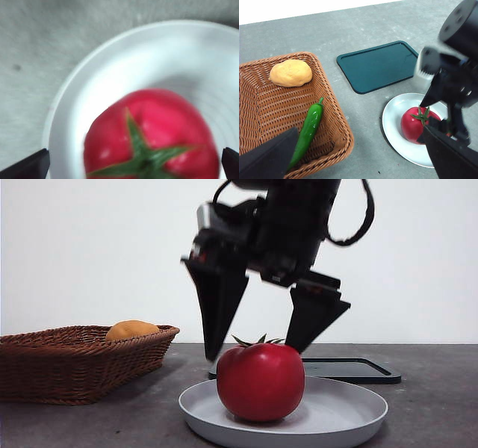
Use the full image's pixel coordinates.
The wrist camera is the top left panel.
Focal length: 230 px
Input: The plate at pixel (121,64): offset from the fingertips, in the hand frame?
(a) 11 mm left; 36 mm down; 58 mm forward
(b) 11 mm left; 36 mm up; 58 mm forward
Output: (b) 11 mm left; 36 mm up; 58 mm forward
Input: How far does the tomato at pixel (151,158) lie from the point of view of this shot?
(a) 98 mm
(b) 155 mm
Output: (a) 98 mm
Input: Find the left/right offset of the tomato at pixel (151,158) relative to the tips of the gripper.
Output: 6 mm right
